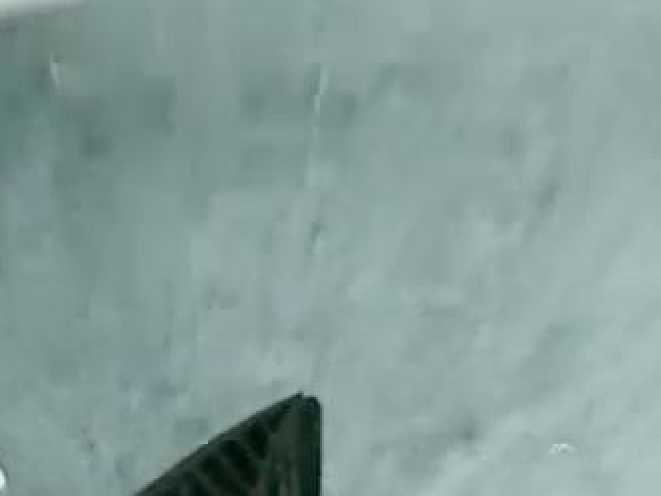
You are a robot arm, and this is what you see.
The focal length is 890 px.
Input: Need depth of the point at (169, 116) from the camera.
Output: around 9.8 in
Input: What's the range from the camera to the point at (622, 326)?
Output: around 9.7 in
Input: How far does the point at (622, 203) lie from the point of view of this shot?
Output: around 9.6 in
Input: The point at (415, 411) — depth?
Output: around 10.0 in
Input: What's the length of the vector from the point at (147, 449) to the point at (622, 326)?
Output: around 5.5 in
